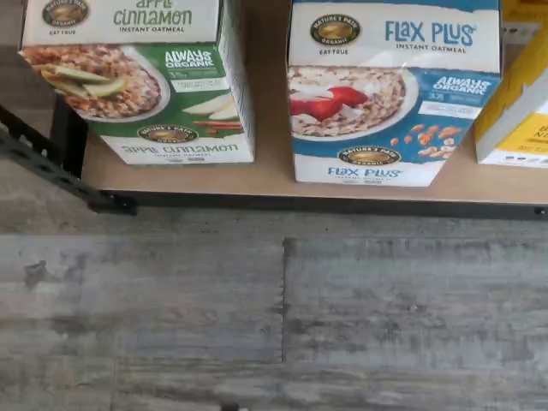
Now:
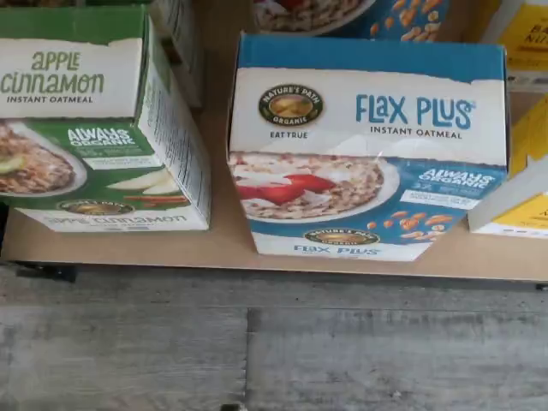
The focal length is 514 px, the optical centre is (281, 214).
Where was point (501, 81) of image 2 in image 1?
[496, 11]
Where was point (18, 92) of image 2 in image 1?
[127, 23]
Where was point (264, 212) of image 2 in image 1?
[307, 129]
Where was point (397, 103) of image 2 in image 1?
[417, 27]
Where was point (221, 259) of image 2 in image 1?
[264, 188]
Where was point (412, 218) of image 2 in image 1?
[427, 132]
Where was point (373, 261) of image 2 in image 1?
[394, 187]
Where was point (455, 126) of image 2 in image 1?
[461, 43]
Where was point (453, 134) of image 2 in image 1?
[459, 49]
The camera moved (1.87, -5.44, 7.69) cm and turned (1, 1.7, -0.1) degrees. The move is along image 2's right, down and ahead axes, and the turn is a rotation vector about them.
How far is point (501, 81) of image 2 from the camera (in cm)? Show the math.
Match in image 1: (496, 11)
Lens distortion: small
Corrected for the turn = (496, 11) rotated by (-1, -1.7, 0.1) degrees = (477, 24)
Disparity in y = 24 - 81 = -57 px
Pixels from centre = 24 - 214 = -190 px
Depth = (focal length * move down - pixels from centre * move ahead) / disparity = (514 * (-5.44) - (-190) * 7.69) / (-57) = (-2796.16 - (-1461.1)) / (-57) = -1335.06 / (-57) = 23.4 cm
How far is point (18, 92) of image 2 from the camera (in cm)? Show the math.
Match in image 1: (127, 23)
Lens distortion: small
Corrected for the turn = (127, 23) rotated by (-1, -1.7, 0.1) degrees = (112, 31)
Disparity in x = 112 - 18 = 94 px
Pixels from centre = 112 - 281 = -169 px
Depth = (focal length * move right - pixels from centre * move ahead) / disparity = (514 * 1.87 - (-169) * 7.69) / 94 = (961.18 - (-1299.61)) / 94 = 2260.79 / 94 = 24.1 cm
